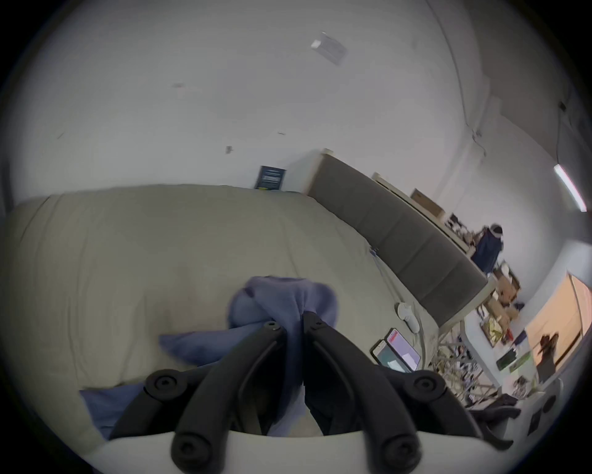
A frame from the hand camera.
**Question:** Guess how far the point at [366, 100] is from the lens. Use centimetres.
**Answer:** approx. 97.1 centimetres

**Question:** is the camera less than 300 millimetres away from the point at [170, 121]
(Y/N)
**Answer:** N

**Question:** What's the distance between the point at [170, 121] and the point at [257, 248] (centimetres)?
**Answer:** approx. 71.5 centimetres

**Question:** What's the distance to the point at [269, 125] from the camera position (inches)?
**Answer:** approx. 33.0 inches

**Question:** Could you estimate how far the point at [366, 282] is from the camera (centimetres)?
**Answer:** approx. 64.4 centimetres

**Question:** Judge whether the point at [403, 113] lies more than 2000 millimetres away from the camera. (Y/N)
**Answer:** N

